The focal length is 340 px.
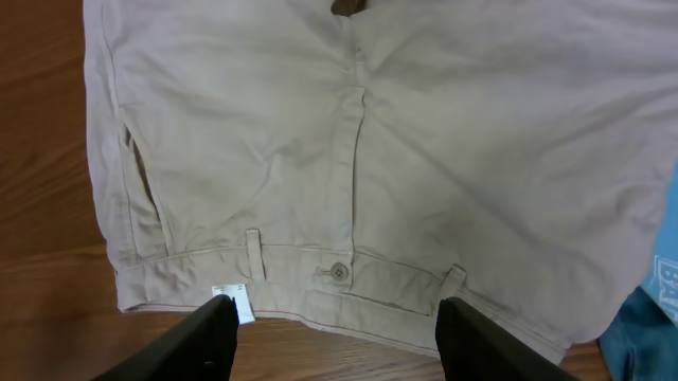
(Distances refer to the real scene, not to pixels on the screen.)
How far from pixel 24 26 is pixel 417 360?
568 millimetres

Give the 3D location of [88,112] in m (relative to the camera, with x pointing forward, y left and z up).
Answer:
(0.372, 0.270, 0.083)

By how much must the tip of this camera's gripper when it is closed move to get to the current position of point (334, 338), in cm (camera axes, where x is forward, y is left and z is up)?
(24.0, 0.1, -11.1)

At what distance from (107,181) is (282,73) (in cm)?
22.2

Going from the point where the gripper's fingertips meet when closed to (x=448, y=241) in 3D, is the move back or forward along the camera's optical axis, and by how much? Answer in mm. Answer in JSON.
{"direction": "forward", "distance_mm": 213}

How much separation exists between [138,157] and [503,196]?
0.37 metres

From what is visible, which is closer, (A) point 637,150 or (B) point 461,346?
(B) point 461,346

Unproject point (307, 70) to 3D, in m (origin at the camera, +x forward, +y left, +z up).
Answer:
(0.329, 0.027, 0.114)

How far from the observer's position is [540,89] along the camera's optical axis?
274mm

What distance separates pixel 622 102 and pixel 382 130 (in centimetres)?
17.9

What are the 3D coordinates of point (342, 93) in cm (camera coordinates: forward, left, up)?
(32.2, -0.6, 9.0)

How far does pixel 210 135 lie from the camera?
35.4 cm

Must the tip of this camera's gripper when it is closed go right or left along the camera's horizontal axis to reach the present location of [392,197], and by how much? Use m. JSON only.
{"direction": "right", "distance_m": 0.052}

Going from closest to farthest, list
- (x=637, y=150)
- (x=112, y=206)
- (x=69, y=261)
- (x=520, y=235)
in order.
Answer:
1. (x=637, y=150)
2. (x=520, y=235)
3. (x=112, y=206)
4. (x=69, y=261)

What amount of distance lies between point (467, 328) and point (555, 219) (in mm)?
253

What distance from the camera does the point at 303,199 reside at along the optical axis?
0.34 metres

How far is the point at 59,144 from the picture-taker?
1.301 feet

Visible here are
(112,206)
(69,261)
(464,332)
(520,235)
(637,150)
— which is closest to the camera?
(464,332)

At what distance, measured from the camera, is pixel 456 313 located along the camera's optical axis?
0.266ft

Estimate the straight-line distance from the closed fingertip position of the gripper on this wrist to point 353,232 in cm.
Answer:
23.2

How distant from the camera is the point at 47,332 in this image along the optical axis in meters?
0.41

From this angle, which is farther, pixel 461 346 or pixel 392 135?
pixel 392 135

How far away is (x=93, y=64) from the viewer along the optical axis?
0.37 meters

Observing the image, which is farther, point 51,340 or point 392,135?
point 51,340

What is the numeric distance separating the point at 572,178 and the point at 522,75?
0.299 ft

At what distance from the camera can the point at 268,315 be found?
0.35 metres

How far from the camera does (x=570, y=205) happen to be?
0.27 m
